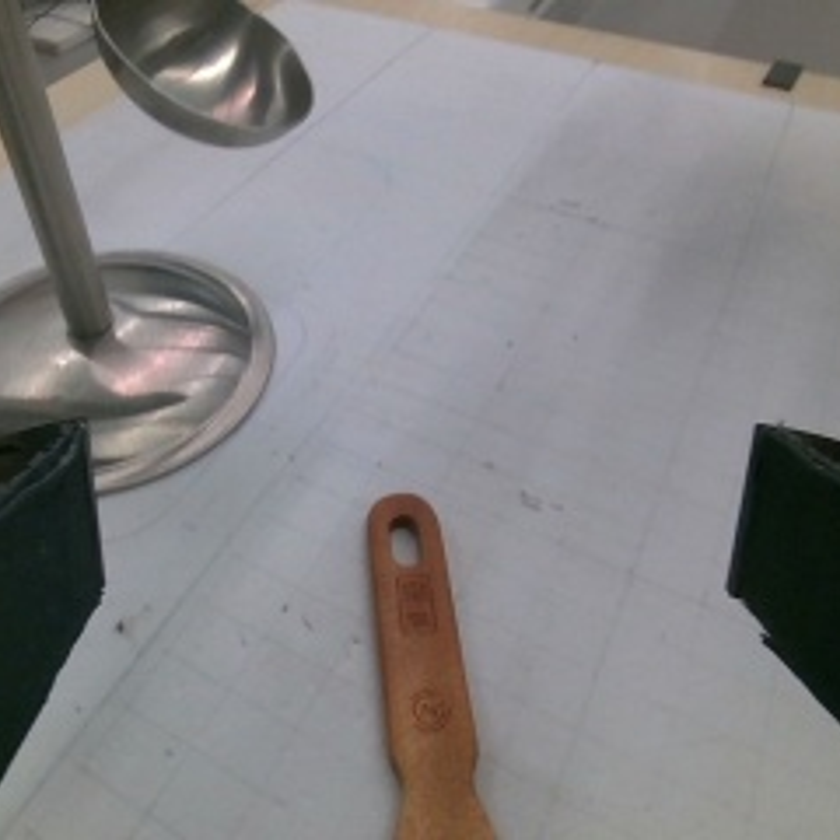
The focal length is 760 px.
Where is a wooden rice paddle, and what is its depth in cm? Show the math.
Pixel: (428, 712)
Edges: (384, 672), (461, 665)
Size in the image = √((461 − 384)² + (672 − 665)²) = 77 px
True size ≈ 2.3 cm
Distance = focal length × true size ÷ size in the image = 760 × 2.3 ÷ 77 = 22.7 cm
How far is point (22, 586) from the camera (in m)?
0.078
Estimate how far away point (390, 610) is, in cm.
23.7
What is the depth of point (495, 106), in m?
0.478
